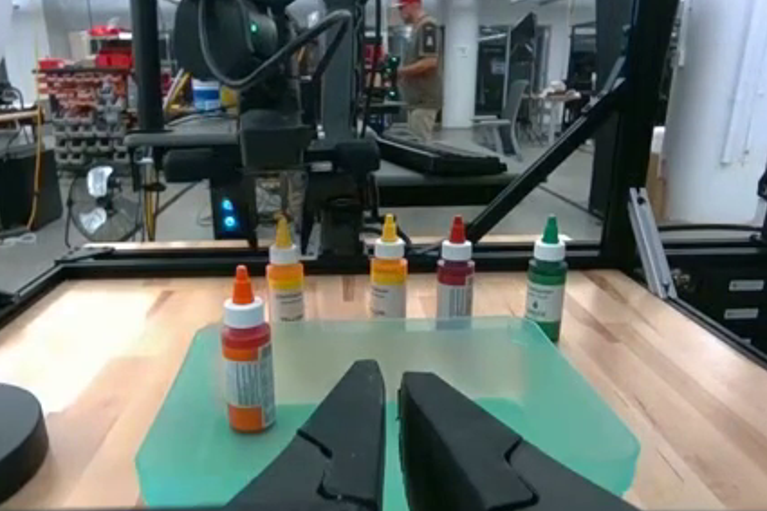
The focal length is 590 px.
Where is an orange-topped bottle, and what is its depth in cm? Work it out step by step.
Pixel: (248, 347)
Edge pixels: (243, 266), (251, 432)
Size in pixels = sqrt((251 - 243)**2 + (432 - 266)**2) = 166 px
Actual size ~ 12.7 cm
Distance from the camera = focal length * actual size / size in pixels = 590 * 12.7 / 166 = 45.1 cm
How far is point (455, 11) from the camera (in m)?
4.44
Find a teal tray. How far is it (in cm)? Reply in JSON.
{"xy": [491, 354], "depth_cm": 49.8}
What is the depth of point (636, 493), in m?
0.38
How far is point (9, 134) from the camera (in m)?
4.06
